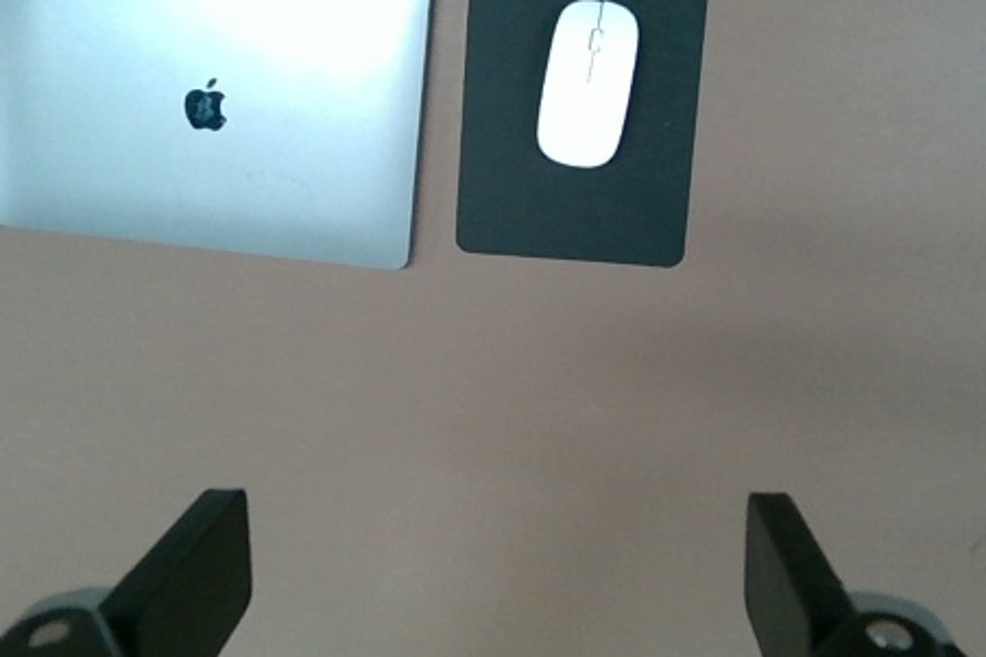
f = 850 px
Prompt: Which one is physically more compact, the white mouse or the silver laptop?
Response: the white mouse

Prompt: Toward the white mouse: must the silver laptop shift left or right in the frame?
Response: right

